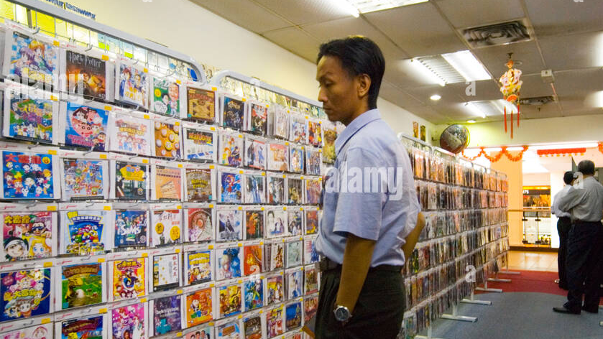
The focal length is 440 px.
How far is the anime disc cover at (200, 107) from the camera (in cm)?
171.5
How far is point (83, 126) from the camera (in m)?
1.324
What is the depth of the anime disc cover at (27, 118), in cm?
118.5
